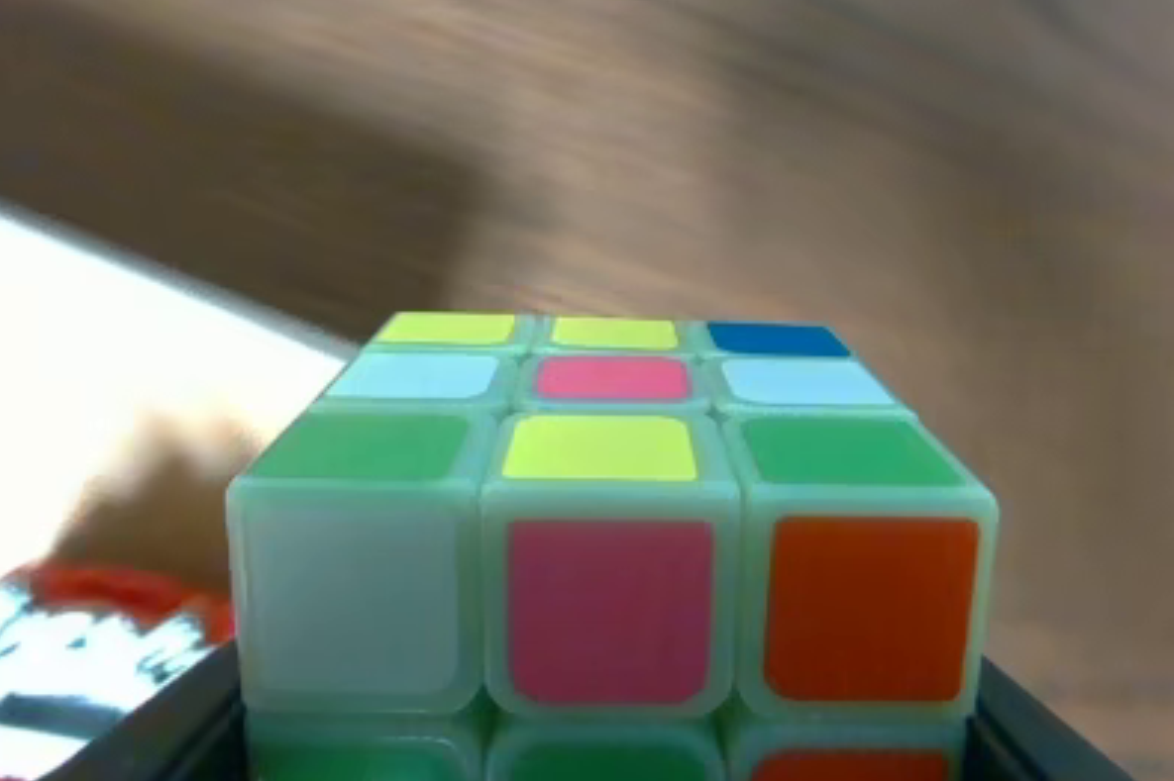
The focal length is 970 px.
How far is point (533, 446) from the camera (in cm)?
7.7
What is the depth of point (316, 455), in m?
0.075
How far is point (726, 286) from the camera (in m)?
0.307
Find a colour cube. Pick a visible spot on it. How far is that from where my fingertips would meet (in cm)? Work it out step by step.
Where the fingertips would meet: pixel (598, 694), depth ≈ 9.5 cm
Colour cube: pixel (619, 527), depth ≈ 6.9 cm
Forward = object depth - fingertip depth = 6.9 - 9.5 = -2.6 cm
Right of the fingertips ≈ 0.2 cm
Down from the fingertips ≈ -2.1 cm
Total distance = √(forward² + right² + down²) = √((-2.6)² + 0.2² + (-2.1)²) = 3.3 cm
